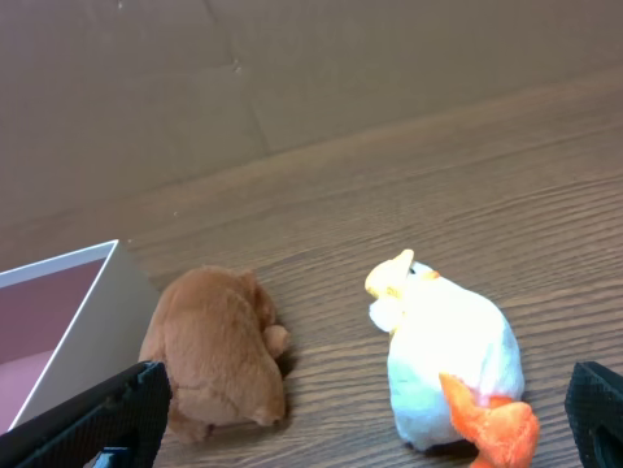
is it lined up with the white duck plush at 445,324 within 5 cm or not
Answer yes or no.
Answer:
No.
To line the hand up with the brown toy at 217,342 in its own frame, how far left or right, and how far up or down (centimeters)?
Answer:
Left by 8.6 cm; down by 9.0 cm.
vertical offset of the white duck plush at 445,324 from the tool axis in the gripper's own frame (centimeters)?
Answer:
Down by 6.0 cm.
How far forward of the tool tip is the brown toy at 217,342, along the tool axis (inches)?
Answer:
4.9 in.
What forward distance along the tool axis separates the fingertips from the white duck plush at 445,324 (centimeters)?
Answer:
10.3 cm.
